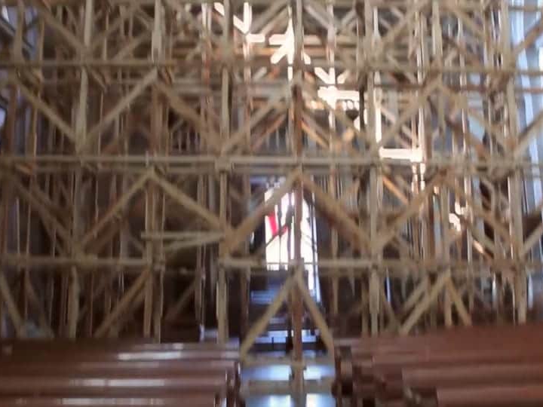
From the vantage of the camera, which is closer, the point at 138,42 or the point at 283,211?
the point at 138,42

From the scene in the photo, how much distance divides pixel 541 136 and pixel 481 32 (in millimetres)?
2951

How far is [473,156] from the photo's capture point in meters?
9.73

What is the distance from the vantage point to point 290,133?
320 inches

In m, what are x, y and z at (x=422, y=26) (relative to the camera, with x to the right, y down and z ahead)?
(2.11, -2.47, 9.08)

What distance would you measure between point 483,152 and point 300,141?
2321 millimetres

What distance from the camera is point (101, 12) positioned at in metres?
9.04

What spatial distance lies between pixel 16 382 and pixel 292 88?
14.5 feet

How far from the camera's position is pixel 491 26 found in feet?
34.0

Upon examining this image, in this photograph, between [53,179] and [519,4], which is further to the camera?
[519,4]

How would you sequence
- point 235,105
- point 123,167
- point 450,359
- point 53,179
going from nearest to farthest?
point 450,359 → point 123,167 → point 53,179 → point 235,105

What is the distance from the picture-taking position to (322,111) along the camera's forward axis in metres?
12.6

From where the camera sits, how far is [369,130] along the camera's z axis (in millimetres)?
7605

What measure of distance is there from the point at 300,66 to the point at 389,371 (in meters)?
3.74

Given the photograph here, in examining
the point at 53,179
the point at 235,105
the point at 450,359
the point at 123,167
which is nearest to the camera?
the point at 450,359

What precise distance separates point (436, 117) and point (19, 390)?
9699 millimetres

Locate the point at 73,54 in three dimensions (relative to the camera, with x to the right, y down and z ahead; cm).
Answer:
(-294, -221, 961)

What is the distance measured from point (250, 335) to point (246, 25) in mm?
5668

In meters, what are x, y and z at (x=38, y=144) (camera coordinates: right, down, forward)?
(-3.54, -0.90, 9.84)

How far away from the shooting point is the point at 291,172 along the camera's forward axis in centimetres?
727

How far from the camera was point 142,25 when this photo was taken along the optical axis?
1094 centimetres

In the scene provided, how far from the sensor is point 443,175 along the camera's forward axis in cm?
764

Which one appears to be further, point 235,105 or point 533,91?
point 235,105
